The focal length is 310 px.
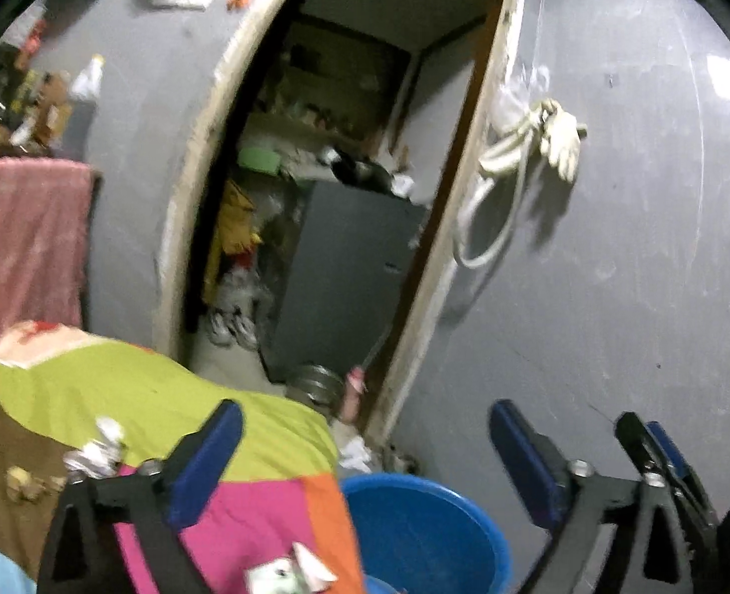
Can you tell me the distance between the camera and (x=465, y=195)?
2.637ft

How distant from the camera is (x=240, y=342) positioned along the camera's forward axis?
1.429 meters

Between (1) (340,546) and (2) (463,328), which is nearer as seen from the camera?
(1) (340,546)

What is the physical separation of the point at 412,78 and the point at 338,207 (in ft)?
4.472

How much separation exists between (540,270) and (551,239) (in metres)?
0.085

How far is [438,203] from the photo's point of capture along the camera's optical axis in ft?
2.935

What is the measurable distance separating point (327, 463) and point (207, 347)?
4.184 feet

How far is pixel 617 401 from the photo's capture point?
415 mm

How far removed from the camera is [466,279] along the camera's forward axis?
885 millimetres

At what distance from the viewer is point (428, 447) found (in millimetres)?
907

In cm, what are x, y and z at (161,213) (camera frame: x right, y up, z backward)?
(-45.9, 19.6, -56.6)

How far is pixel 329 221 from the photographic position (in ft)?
3.502

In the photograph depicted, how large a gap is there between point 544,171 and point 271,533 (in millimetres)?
929

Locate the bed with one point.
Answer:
[161,394]

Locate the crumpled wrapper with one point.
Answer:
(95,452)

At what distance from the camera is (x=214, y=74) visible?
499mm

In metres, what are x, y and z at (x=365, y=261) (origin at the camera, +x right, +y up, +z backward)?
(0.001, 0.137, -1.173)

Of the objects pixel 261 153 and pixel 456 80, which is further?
pixel 261 153

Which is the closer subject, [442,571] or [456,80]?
[442,571]

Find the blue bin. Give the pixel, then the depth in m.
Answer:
[426, 539], 0.375 m
